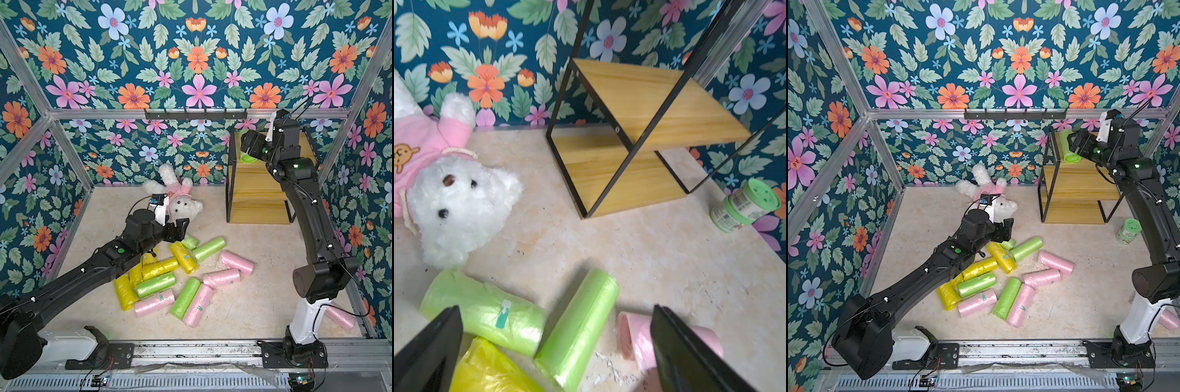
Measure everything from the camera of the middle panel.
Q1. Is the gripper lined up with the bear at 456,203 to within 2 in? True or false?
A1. false

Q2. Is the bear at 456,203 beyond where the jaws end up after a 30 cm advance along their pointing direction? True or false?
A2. false

